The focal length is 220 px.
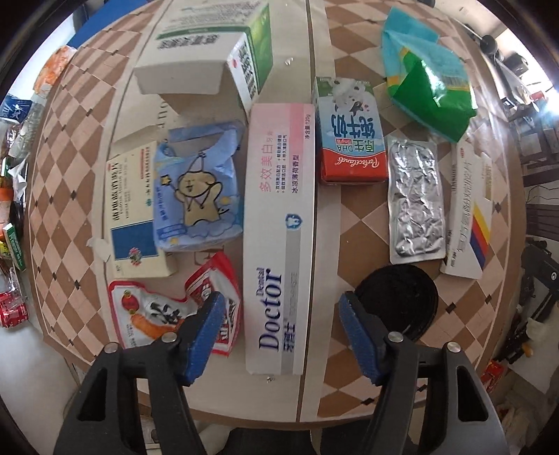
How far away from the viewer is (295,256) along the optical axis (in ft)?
0.494

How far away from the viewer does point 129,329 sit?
0.180 m

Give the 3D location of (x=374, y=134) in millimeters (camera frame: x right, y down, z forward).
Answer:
(72, -80, 141)

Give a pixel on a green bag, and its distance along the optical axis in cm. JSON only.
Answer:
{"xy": [426, 81], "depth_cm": 11.5}

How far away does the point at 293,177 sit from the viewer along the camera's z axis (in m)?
0.148

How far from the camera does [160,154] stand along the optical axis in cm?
15.2

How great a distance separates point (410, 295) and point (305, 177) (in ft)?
0.473

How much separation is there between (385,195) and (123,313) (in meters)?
0.296

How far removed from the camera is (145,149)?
158 millimetres

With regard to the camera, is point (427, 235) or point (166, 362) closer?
point (166, 362)

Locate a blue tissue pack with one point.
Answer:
[199,186]

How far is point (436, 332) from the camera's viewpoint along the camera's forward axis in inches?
7.51

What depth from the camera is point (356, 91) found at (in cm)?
13.9

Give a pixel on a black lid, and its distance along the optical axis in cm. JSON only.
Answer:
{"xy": [402, 301], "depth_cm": 17.3}

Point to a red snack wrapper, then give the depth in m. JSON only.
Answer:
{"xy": [150, 312], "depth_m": 0.175}

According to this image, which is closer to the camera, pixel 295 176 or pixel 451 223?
pixel 295 176

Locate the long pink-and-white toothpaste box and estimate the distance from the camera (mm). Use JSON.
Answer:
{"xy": [276, 228], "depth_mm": 152}

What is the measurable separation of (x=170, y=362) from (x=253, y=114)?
16.4 cm

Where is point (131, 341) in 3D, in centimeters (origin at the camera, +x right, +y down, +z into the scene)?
(-17.0, 11.7, 18.1)

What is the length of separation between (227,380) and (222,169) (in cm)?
21.5

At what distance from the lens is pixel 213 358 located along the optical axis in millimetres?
196

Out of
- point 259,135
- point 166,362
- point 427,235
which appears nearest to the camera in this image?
point 166,362

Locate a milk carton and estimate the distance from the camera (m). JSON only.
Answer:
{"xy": [349, 140], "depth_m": 0.142}
